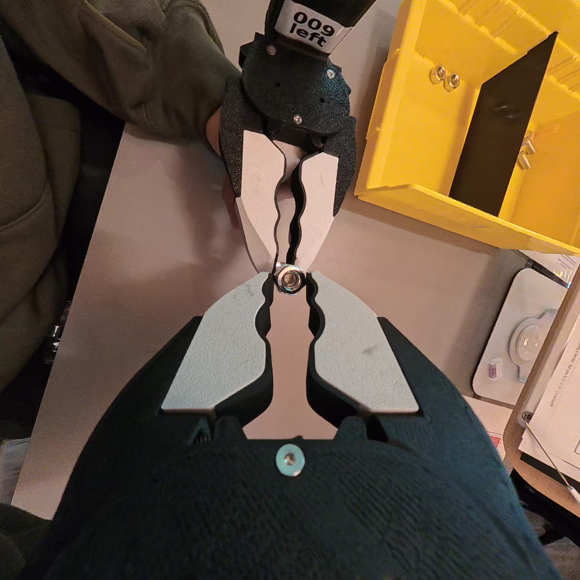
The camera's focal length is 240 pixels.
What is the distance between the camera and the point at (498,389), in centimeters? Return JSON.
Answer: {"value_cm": 42.3}
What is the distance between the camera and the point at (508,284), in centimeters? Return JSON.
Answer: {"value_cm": 39.8}
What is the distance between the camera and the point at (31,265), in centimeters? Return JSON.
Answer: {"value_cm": 21.0}
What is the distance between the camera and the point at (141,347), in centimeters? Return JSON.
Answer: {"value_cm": 26.3}
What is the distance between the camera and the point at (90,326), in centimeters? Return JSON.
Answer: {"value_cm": 24.7}
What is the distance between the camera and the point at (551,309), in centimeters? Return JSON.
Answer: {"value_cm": 42.0}
